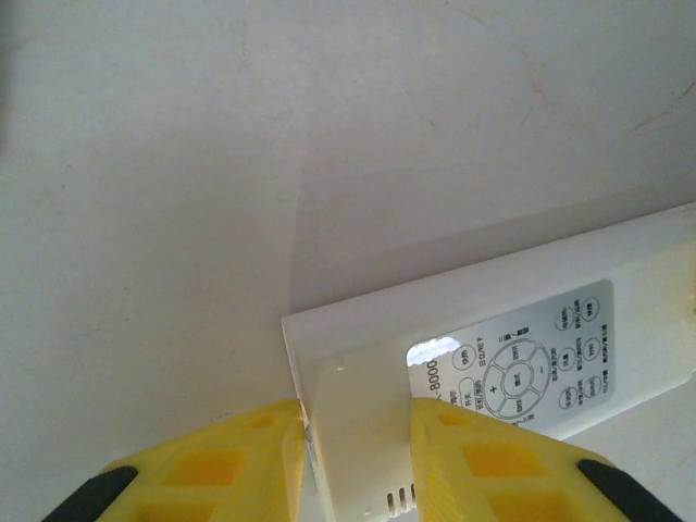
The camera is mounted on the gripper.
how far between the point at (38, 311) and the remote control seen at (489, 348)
93 millimeters
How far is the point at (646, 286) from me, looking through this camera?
112 millimeters
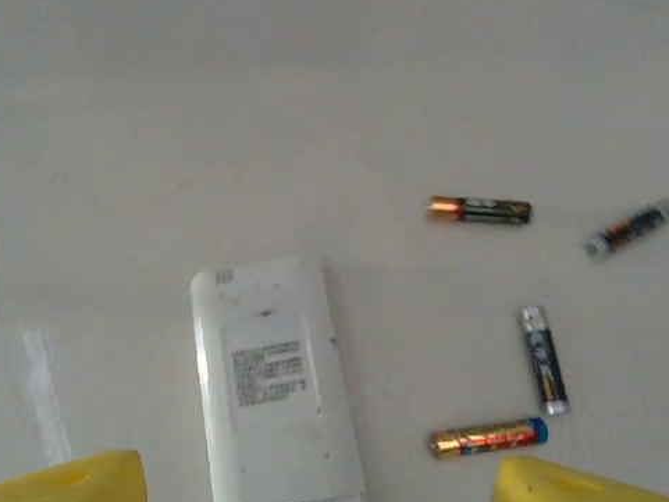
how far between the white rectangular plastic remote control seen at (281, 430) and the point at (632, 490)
129 millimeters
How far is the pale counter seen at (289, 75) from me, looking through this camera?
267 millimeters
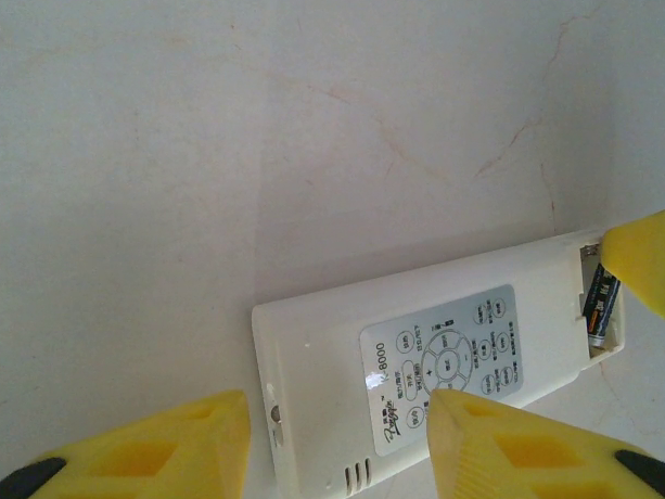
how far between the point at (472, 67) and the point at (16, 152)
139 millimeters
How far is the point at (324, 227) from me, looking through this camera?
123 millimeters
